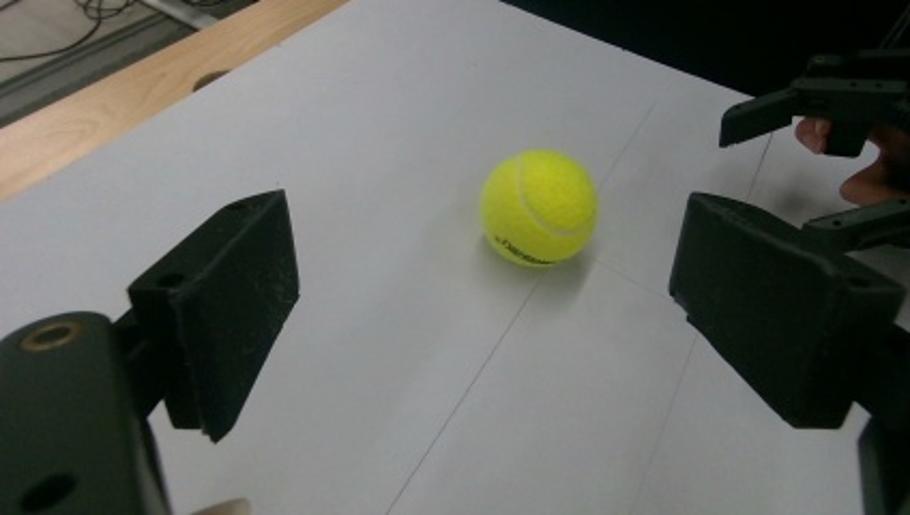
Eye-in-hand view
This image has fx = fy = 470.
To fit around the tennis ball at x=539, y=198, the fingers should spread 6.2 centimetres.
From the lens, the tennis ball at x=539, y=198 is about 23.9 centimetres away.
